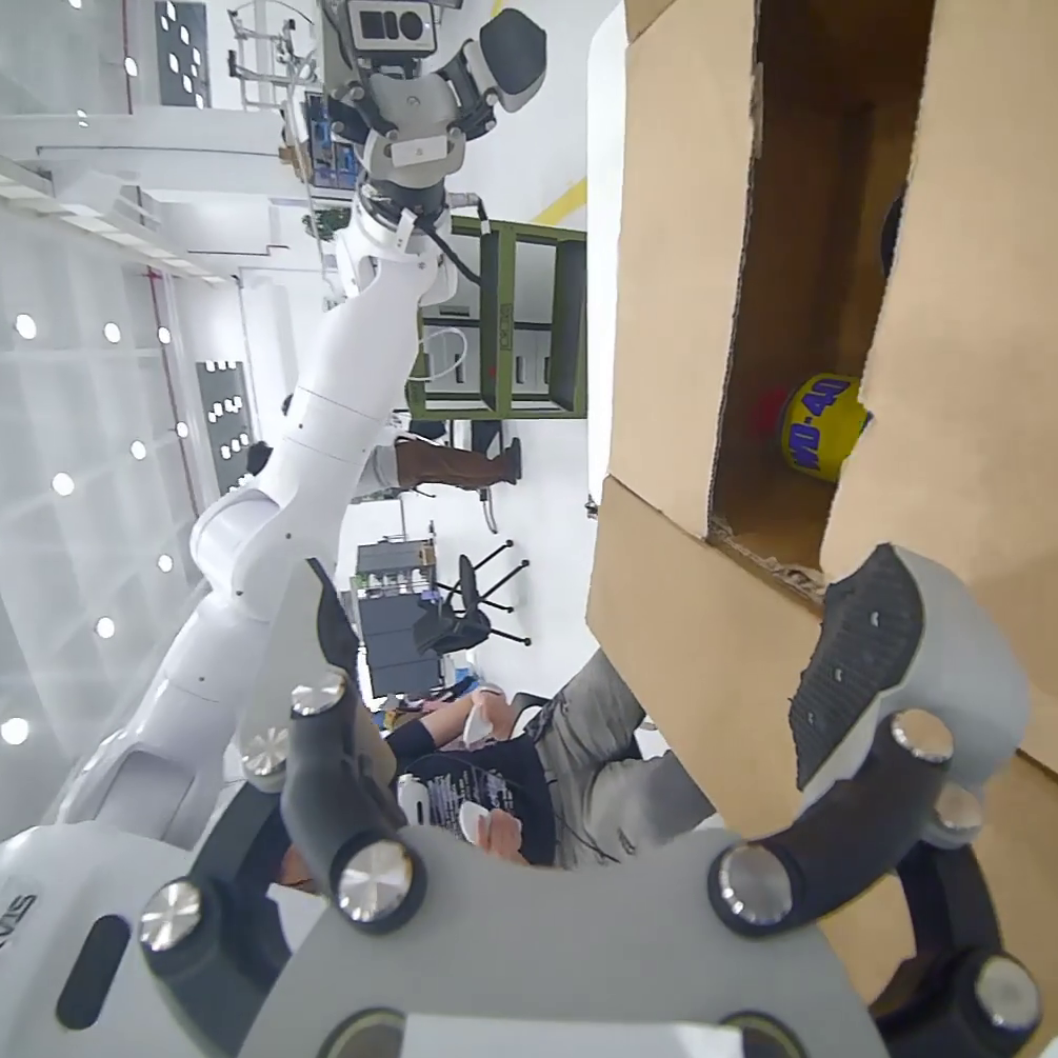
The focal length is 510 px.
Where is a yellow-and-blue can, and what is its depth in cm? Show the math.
Location: (822, 428)
Edge pixels: (798, 470), (845, 376)
Size in pixels = sqrt((845 - 798)**2 + (470 - 376)**2) = 105 px
True size ~ 6.0 cm
Depth = focal length * true size / size in pixels = 510 * 6.0 / 105 = 29.1 cm
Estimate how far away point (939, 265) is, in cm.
12.7
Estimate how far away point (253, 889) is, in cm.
6.8
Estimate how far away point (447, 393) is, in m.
1.935
